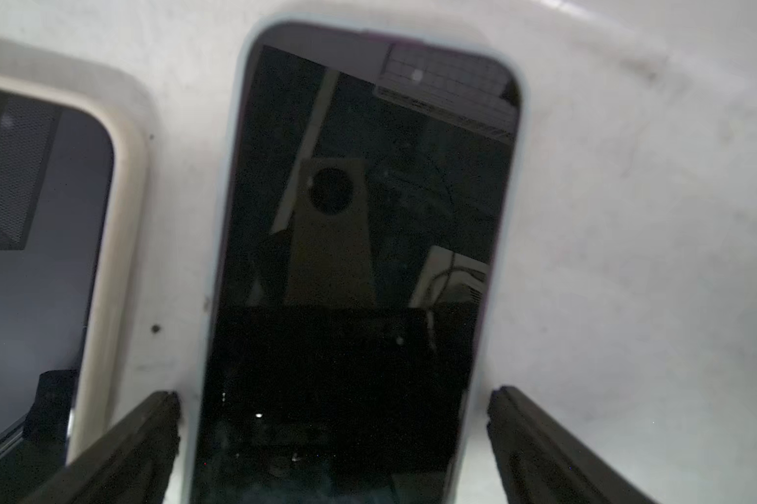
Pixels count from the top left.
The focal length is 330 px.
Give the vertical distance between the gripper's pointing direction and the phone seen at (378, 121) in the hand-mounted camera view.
0.071 metres up
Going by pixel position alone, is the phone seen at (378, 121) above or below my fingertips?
above
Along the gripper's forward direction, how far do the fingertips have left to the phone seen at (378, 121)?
0.027 metres
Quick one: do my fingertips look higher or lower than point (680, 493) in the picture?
higher
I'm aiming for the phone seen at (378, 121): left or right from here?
right
